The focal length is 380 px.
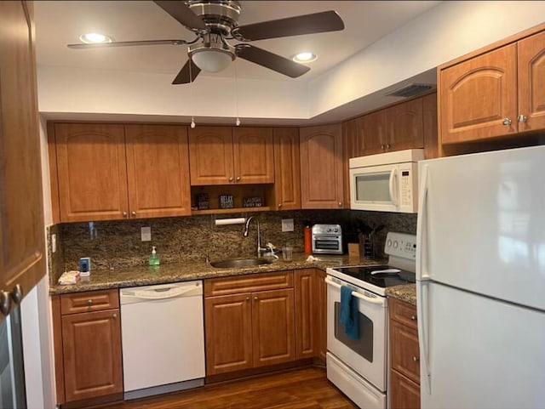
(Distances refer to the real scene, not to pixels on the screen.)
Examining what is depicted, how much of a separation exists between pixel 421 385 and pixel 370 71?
5.36 ft

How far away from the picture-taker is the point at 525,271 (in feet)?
4.13

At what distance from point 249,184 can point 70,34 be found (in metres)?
2.70

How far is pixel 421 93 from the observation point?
2.24 metres

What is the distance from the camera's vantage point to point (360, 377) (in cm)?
243

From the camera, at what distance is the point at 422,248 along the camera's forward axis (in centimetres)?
169

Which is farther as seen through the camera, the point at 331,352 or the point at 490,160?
the point at 331,352

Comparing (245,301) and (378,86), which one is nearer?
(378,86)

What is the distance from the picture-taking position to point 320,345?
9.94 ft

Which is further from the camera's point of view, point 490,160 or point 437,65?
point 437,65

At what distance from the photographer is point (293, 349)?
9.86 ft

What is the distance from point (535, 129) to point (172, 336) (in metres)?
2.43

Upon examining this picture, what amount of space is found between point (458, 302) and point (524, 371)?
32cm

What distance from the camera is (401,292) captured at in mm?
2100

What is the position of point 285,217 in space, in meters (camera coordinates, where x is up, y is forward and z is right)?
(-0.12, 3.59, 0.12)

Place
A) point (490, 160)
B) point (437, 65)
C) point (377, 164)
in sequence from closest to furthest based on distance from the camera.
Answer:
point (490, 160) → point (437, 65) → point (377, 164)

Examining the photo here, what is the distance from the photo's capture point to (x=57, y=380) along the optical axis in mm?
2508

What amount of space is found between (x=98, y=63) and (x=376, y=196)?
1869 millimetres

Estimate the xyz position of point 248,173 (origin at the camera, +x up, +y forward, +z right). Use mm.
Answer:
(255, 3191, -202)

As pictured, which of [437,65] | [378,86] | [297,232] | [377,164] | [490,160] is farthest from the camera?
[297,232]

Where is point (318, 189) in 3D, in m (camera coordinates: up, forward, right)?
(0.13, 3.28, 0.40)

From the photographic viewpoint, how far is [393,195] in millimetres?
2396

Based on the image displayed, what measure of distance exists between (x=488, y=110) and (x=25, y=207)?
1592 millimetres
